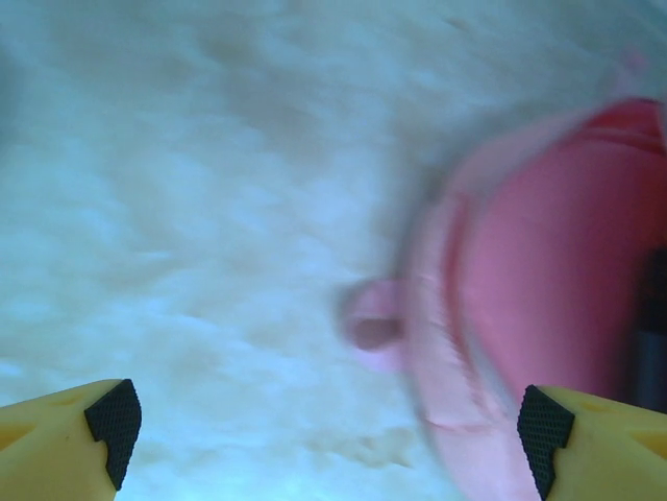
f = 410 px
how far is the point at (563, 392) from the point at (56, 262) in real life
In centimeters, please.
22.3cm.
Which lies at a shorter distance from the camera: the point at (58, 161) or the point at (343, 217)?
The point at (58, 161).
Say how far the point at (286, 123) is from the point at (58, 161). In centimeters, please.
12.6cm.
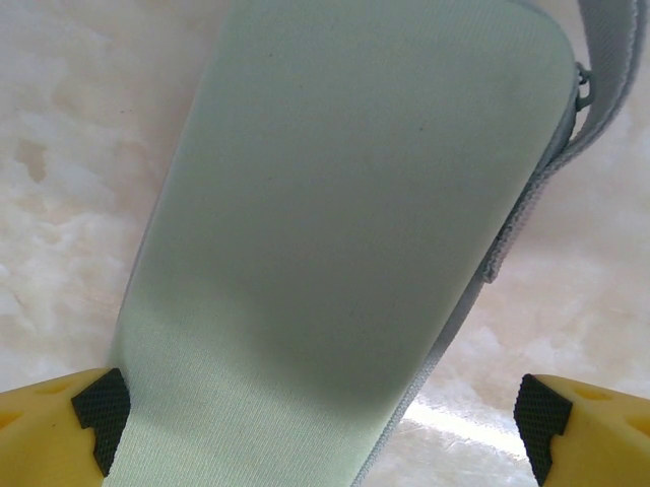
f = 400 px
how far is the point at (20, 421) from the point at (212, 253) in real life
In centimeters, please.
4.5cm.
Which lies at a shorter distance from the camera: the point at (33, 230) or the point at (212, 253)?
The point at (212, 253).
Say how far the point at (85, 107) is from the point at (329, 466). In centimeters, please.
12.8cm.
